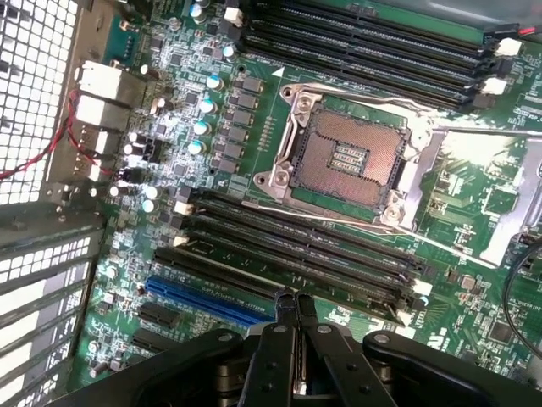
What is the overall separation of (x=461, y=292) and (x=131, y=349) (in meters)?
0.222

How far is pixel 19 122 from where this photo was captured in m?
0.164

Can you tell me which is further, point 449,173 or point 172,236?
point 172,236

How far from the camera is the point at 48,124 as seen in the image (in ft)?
0.594

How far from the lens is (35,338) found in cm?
19.7

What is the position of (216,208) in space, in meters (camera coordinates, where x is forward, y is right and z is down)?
(0.214, -0.035, 0.001)

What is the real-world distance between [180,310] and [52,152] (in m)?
0.126

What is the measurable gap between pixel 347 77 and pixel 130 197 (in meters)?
0.158

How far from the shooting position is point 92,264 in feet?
0.751

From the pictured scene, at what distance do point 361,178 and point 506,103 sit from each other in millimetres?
90

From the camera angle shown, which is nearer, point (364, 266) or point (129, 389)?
point (129, 389)

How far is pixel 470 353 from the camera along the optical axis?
0.662ft

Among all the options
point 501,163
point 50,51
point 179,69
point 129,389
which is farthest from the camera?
point 179,69

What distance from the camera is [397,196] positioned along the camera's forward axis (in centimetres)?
19.6

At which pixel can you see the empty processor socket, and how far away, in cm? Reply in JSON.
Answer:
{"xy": [351, 156], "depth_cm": 20.0}

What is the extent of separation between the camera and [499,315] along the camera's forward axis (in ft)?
0.648

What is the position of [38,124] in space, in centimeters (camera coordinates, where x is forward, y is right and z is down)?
(17.5, -12.3, -4.4)

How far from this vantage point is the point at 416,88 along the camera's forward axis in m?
0.188
